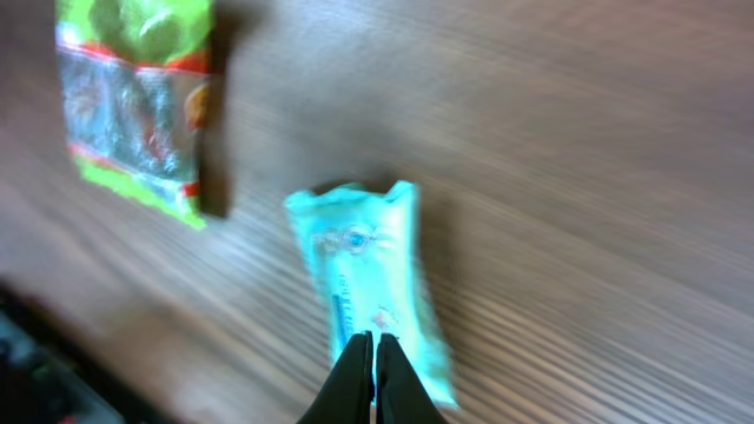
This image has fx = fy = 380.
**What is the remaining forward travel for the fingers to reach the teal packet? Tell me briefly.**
About 9.1 cm along the axis.

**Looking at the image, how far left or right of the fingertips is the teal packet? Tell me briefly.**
Roughly 0.9 cm to the left.

